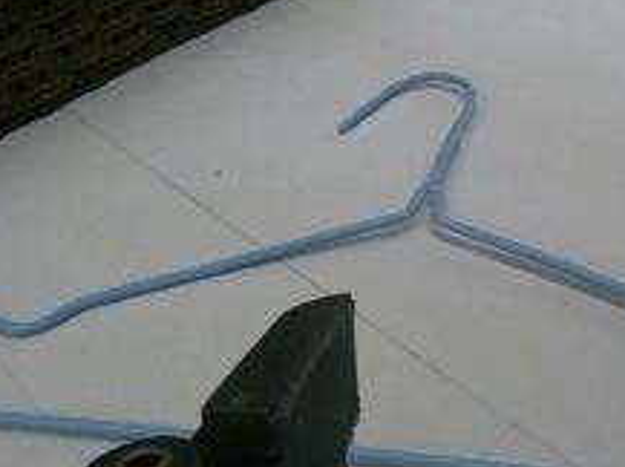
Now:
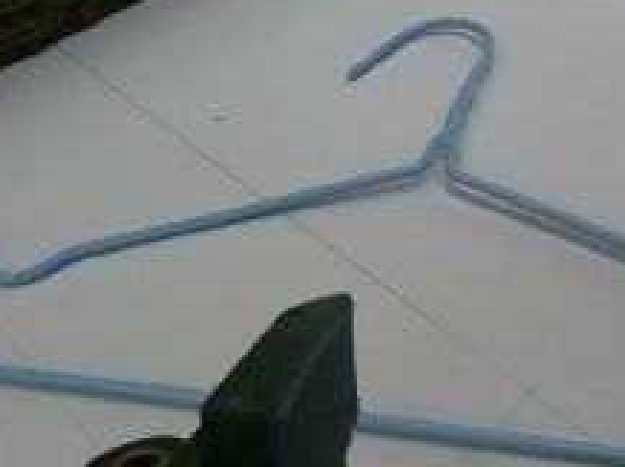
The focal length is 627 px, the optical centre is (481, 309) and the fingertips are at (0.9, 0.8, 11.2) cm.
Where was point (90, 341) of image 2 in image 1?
[98, 386]
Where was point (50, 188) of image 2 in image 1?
[59, 242]
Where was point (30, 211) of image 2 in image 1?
[40, 265]
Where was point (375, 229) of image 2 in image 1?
[367, 273]
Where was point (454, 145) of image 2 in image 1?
[439, 192]
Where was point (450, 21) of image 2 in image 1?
[435, 76]
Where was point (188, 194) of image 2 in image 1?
[190, 245]
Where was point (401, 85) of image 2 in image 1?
[390, 136]
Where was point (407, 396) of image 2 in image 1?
[399, 431]
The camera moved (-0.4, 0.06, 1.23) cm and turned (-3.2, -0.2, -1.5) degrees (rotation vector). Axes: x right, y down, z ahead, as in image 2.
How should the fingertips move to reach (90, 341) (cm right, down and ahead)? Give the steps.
Match in image 1: (98, 386)
Lens distortion: small
With the camera's turn undone = (98, 386) rotated by (3.2, 0.2, 1.5) degrees = (101, 341)
Disparity in x = 101 - 90 = 11 px
Pixels from centre = 101 - 481 = -380 px
Depth = (focal length * move right - pixels from centre * move ahead) / disparity = (627 * (-0.4) - (-380) * 1.23) / 11 = (-250.8 - (-467.4)) / 11 = 216.6 / 11 = 19.7 cm
Right of the camera = (x - centre x) * depth / focal length = (90 - 481) * 19.7 / 627 = -12.3 cm
Down from the camera = (y - centre y) * depth / focal length = (341 - 309) * 19.7 / 627 = 1.0 cm
Offset = (right, down, depth) - fingertips = (-12.3, 1.0, 19.7) - (0.9, 0.8, 11.2) = (-13.2, 0.2, 8.5) cm
Would the fingertips close on that exact spot? no
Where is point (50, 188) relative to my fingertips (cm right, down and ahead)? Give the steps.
Match in image 1: (59, 242)
Lens distortion: small
With the camera's turn undone = (59, 242) rotated by (3.2, 0.2, 1.5) degrees = (61, 195)
Disparity in x = 61 - 50 = 11 px
Pixels from centre = 61 - 481 = -420 px
Depth = (focal length * move right - pixels from centre * move ahead) / disparity = (627 * (-0.4) - (-420) * 1.23) / 11 = (-250.8 - (-516.6)) / 11 = 265.8 / 11 = 24.2 cm
Right of the camera: about -16.8 cm
Down from the camera: about -4.7 cm
Offset = (right, down, depth) - fingertips = (-16.8, -4.7, 24.2) - (0.9, 0.8, 11.2) = (-17.7, -5.5, 13.0) cm
Would the fingertips close on that exact spot? no
